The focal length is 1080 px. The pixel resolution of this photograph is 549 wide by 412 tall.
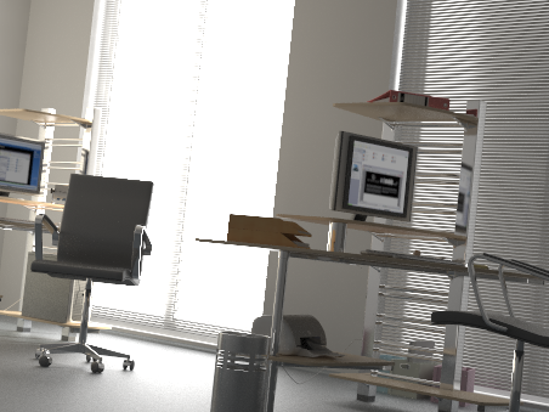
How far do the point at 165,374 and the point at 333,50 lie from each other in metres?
2.49

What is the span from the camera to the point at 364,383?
17.5 ft

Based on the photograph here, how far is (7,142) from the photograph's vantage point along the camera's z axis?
6879mm

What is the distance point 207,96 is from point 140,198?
1941 millimetres

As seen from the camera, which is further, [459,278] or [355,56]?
[355,56]

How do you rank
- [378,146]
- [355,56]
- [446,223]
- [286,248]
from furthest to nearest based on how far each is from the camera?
1. [355,56]
2. [446,223]
3. [378,146]
4. [286,248]

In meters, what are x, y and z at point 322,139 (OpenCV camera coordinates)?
(0.31, -0.43, 7.02)

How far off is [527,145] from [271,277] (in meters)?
1.90

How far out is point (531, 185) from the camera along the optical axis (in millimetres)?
6210

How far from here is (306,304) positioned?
6.96 meters

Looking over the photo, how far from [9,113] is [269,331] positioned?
3.25 metres

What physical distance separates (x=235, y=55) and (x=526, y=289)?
2.81 m

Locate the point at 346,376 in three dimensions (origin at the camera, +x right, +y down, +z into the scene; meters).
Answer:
(0.36, 0.85, 5.43)

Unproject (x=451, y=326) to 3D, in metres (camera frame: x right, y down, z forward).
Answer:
(0.86, 0.59, 5.38)

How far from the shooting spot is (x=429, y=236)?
17.8ft

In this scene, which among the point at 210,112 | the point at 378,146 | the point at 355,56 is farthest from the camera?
the point at 210,112

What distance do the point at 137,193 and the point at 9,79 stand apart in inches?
131

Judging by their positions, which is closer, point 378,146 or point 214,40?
point 378,146

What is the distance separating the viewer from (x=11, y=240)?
28.9 ft

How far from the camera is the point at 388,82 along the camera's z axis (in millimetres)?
6765

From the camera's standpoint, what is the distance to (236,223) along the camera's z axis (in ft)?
15.0

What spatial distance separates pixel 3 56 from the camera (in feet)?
28.8

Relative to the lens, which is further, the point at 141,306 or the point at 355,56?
the point at 141,306
